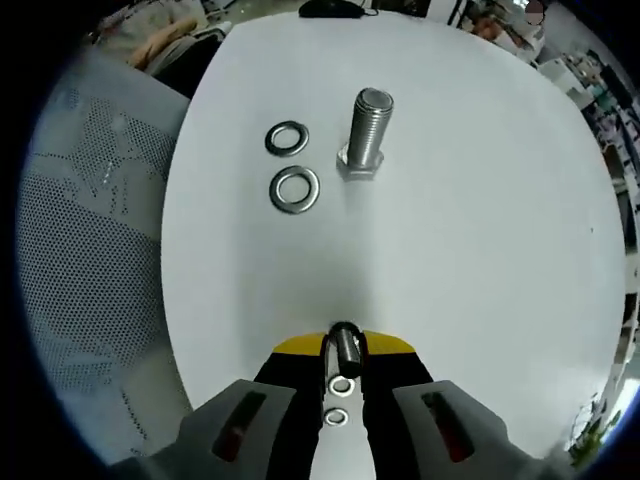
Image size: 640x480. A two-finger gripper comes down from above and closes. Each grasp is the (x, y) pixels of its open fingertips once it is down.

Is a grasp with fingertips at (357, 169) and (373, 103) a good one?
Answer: Yes

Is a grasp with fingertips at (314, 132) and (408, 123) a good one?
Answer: Yes

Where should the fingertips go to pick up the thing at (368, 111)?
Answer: [[318, 119], [414, 148]]

